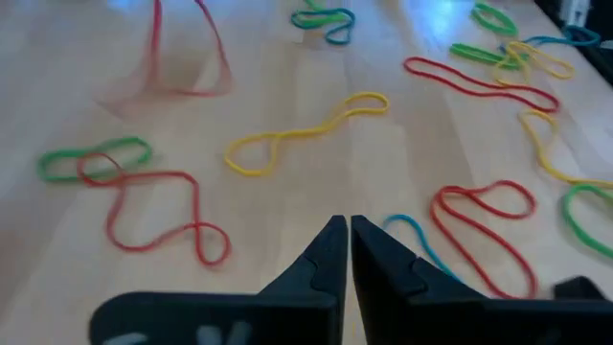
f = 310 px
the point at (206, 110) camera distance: 266 mm.
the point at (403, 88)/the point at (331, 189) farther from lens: The point at (403, 88).
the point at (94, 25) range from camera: 341 mm.
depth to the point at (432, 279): 63 mm.
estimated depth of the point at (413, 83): 307 mm.
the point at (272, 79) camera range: 299 mm.
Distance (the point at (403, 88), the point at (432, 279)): 269 mm.
